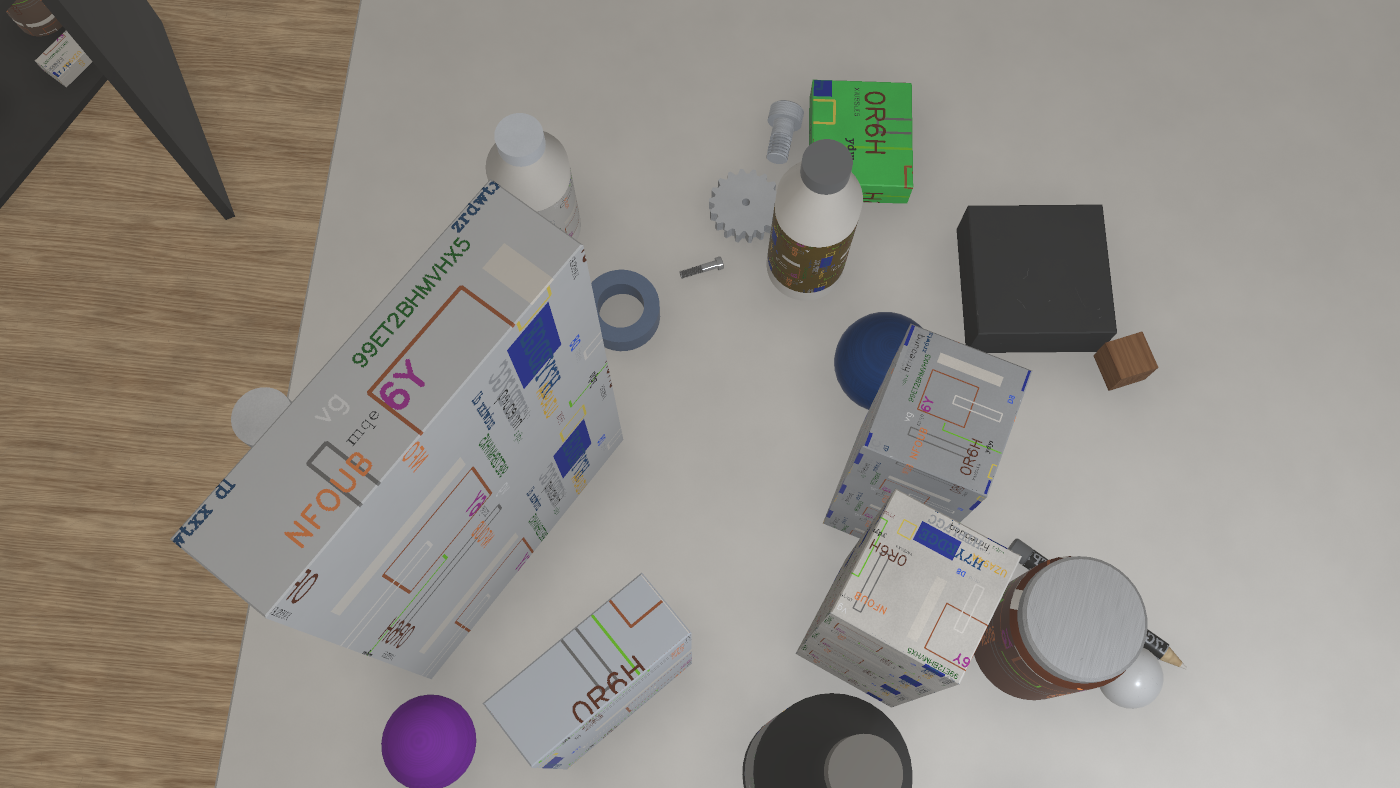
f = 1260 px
If I'm looking through this camera, how far away is the point at (698, 616), in cm?
around 82.0 cm
Give me the depth of the gear at (743, 205). Measure in cm.
around 89.2 cm
Is the bolt at (783, 129) out past 60 cm from the camera? (yes/no)
yes
Guess how far the bottle at (814, 222) is from the lens. Measure in cm.
around 77.2 cm
Now determine: the point at (1342, 294) or the point at (774, 773), which is farther from the camera?
the point at (1342, 294)
The point at (1190, 288) is how far from the camera, in cm?
around 88.9 cm
Which is the more faraway one, the point at (791, 288) or the point at (34, 375)?
the point at (34, 375)
The point at (867, 382) is how far from the camera, in cm?
around 81.0 cm
